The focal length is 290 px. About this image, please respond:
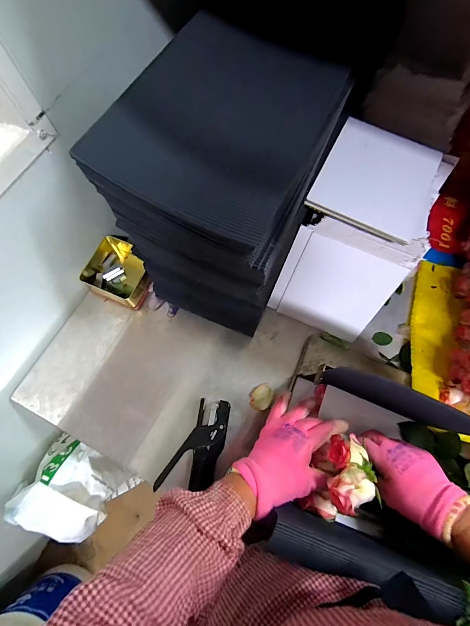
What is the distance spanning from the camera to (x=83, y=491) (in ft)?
1.994

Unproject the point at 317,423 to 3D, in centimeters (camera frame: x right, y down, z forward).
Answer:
(11.6, 15.6, 41.0)

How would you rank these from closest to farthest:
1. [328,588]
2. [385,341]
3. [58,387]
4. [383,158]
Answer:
1. [328,588]
2. [383,158]
3. [58,387]
4. [385,341]

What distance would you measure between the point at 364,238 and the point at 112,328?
1.575ft

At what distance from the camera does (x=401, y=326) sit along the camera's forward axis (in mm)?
582

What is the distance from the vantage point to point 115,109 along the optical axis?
0.296 m

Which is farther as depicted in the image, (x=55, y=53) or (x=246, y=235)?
(x=55, y=53)

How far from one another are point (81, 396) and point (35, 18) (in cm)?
50.6

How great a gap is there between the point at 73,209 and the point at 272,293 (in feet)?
1.194

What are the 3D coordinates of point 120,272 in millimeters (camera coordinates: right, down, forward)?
(-230, -80, 583)

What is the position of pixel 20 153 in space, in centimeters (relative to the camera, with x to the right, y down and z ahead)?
(-25.2, -18.8, 34.2)

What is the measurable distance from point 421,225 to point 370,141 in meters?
0.156

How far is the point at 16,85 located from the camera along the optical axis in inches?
12.10

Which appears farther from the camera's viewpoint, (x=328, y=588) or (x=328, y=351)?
(x=328, y=351)

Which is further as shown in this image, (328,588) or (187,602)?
(328,588)

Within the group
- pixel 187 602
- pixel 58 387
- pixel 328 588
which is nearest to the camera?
pixel 187 602

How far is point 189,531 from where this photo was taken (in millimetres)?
282

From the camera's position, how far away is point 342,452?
36.9 centimetres

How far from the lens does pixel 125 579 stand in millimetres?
243

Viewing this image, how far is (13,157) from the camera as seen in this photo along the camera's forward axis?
33.7 centimetres

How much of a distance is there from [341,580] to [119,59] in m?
0.712

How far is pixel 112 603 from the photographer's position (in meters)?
0.229

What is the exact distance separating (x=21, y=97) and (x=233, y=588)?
24.76 inches
